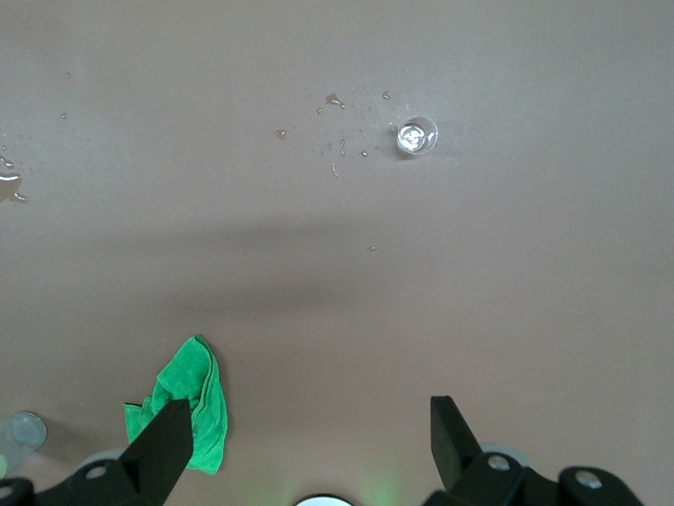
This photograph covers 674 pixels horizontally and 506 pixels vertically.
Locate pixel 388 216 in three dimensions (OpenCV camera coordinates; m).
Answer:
(0.072, -0.056, 0.606)

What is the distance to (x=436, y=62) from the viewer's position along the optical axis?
21.98 inches

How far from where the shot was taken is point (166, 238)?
625 millimetres

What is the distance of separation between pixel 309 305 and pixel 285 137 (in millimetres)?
255

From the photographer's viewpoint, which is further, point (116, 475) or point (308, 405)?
point (308, 405)

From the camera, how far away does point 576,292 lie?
62.2cm

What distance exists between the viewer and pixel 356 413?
68.0 centimetres

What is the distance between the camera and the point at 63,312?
0.658 metres

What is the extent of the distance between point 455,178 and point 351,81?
20.2cm

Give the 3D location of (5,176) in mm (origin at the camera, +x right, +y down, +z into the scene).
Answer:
(-507, -119, 614)

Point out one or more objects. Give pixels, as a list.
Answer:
- glass (417, 138)

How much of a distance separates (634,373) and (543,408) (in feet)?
0.497

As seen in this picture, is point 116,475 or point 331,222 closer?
point 116,475

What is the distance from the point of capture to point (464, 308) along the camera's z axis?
63.3 centimetres

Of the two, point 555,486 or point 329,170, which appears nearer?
point 555,486

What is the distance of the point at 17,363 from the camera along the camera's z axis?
2.234ft

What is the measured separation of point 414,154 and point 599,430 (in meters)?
0.553

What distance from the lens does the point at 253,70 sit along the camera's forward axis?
56.8 centimetres
